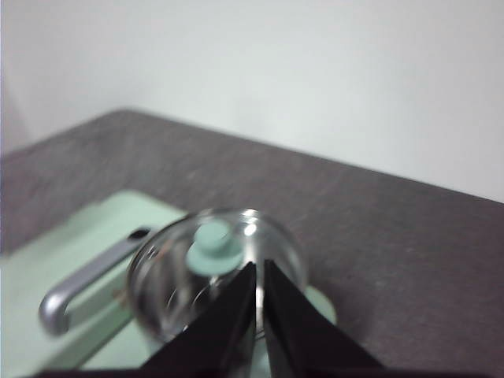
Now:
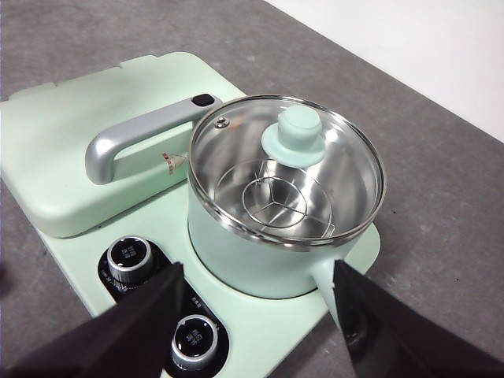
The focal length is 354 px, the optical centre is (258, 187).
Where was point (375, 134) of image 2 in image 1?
[314, 209]
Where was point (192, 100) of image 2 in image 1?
[128, 237]
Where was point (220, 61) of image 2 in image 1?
[165, 185]
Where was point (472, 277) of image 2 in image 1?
[436, 317]
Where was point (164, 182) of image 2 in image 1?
[118, 319]
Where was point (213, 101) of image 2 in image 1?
[148, 231]
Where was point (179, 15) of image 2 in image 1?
[120, 157]
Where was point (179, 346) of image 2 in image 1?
out of view
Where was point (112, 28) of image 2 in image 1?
[60, 186]
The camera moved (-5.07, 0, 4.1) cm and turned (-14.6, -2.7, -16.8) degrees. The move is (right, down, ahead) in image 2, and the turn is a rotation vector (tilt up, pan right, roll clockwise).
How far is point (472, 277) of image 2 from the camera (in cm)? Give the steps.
Same point in image 1: (436, 317)
Lens distortion: small
With the camera's turn undone = (436, 317) rotated by (14.6, 2.7, 16.8) degrees = (413, 269)
Shift in x = 413 - 472 = -59 px
Pixels from centre = 413 - 258 = 155 px
Depth = (focal length × move right - pixels from centre × move ahead) / shift = (354 × (-5.07) - 155 × 4.1) / (-59) = (-1794.78 - 635.5) / (-59) = -2430.28 / (-59) = 41.2 cm
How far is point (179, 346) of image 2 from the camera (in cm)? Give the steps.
Same point in image 1: out of view, so can't triangulate
Estimated depth ≈ 24.3 cm
